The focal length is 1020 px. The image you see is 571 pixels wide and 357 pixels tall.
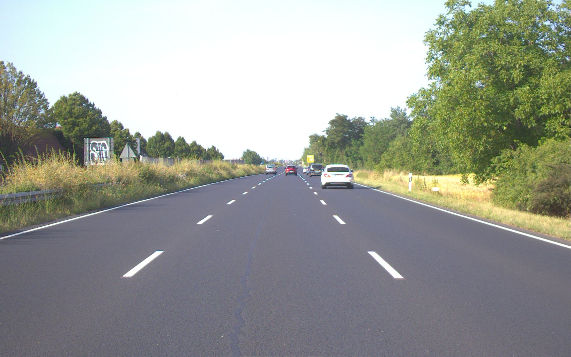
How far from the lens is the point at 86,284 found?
1242 centimetres

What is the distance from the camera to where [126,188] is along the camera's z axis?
40753 mm

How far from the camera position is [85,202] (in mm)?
30682

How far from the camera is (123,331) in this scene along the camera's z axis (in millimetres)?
9090

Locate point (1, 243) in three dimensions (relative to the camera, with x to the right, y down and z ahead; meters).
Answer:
(-5.11, 1.24, 18.47)

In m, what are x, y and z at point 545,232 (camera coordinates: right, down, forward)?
(5.67, 1.23, 22.06)

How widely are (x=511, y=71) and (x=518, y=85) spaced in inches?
37.5

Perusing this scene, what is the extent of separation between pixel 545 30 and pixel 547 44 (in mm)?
647

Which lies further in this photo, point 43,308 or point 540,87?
point 540,87

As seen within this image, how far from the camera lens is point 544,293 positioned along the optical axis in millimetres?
11854

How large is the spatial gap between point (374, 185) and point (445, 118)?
940 inches

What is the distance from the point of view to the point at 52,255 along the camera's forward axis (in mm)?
16381

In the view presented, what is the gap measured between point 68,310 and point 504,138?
3342 centimetres

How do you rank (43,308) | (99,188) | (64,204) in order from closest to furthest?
1. (43,308)
2. (64,204)
3. (99,188)

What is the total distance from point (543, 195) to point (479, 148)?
8414mm

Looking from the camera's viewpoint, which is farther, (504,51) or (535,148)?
(504,51)

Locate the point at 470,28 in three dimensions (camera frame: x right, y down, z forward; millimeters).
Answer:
(7789, -6053, 42471)

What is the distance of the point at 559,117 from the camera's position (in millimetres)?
40382

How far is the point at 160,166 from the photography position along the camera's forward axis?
51.1 meters

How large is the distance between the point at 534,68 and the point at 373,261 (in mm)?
33726

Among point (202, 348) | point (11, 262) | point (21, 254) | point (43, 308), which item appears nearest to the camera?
point (202, 348)

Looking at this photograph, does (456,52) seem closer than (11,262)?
No

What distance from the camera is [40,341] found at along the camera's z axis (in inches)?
335
